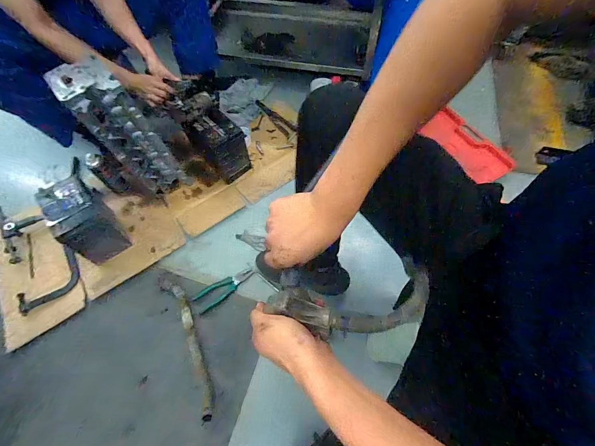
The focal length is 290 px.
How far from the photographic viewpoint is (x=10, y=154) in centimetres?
119.9

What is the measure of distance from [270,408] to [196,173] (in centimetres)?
79.6

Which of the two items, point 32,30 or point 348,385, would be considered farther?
point 32,30

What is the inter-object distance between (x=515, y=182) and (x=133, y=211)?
4.645 feet

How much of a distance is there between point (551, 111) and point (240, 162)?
1173 millimetres

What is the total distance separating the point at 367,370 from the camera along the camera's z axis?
0.455 metres

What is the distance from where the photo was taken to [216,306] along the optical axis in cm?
87.6

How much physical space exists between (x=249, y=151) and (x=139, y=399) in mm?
880

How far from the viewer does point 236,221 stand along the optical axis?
40.31 inches

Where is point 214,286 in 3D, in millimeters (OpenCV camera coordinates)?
(-256, 198, 911)

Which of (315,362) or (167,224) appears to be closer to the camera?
(315,362)

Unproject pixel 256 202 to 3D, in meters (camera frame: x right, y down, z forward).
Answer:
(-0.144, -0.072, 1.042)

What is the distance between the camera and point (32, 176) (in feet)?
3.904

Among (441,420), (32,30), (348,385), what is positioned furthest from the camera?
(32,30)

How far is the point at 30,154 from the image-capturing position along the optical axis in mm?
1211

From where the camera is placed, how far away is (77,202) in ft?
2.771

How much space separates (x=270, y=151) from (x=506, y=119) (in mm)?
920

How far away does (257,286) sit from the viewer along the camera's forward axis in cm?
91.2

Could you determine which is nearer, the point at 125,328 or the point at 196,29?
the point at 125,328

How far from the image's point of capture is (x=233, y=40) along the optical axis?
114.7 centimetres

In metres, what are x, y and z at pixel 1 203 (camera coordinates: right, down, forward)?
(-1.143, -0.073, 1.133)

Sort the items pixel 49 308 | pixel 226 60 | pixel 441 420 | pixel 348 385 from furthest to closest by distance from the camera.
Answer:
pixel 226 60 → pixel 49 308 → pixel 441 420 → pixel 348 385

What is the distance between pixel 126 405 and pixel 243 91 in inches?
47.57
